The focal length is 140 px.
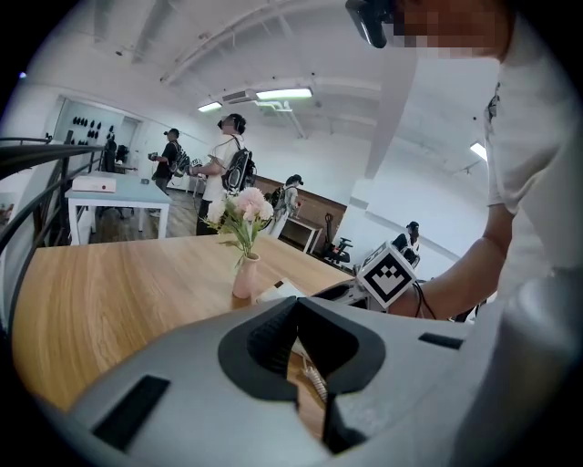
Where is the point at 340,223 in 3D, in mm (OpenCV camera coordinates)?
(1076, -185, 3099)

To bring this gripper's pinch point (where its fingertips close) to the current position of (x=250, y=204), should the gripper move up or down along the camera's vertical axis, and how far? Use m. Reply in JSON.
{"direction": "up", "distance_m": 0.113}

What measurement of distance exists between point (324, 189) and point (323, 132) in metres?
1.544

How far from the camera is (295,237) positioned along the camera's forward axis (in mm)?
3575

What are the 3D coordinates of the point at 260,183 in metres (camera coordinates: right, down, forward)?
(-0.953, -1.371, 3.824)

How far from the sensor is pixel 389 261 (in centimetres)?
16.9

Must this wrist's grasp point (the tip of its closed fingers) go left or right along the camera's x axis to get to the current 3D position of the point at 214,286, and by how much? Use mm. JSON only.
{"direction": "left", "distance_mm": 241}

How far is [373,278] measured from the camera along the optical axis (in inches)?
6.83

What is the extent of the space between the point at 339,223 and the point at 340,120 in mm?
2340

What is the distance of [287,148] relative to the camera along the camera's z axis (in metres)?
3.457

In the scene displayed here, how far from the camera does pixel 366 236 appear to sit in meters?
2.864

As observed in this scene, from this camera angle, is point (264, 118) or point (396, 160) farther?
point (264, 118)

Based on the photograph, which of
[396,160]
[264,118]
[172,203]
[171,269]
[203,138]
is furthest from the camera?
[203,138]

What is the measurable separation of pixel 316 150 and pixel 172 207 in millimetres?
3806

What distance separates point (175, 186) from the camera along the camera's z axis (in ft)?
12.251

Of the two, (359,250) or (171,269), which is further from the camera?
(359,250)

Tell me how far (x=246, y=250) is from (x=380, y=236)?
123.82 inches

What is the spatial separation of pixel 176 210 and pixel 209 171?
254.9 cm

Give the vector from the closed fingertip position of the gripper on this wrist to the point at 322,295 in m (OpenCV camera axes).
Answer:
(0.051, 0.078, 0.149)

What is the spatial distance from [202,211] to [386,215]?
3.219 meters

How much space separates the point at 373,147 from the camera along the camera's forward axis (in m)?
1.497

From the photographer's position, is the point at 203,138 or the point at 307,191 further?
the point at 203,138

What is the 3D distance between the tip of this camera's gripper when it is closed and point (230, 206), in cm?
27.7

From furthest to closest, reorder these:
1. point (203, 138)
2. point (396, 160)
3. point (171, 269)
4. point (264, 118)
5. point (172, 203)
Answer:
point (203, 138), point (264, 118), point (172, 203), point (396, 160), point (171, 269)

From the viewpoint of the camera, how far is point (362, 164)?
2810mm

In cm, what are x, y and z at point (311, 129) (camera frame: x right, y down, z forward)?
(46.3, -274.6, 320.5)

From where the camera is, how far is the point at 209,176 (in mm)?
1068
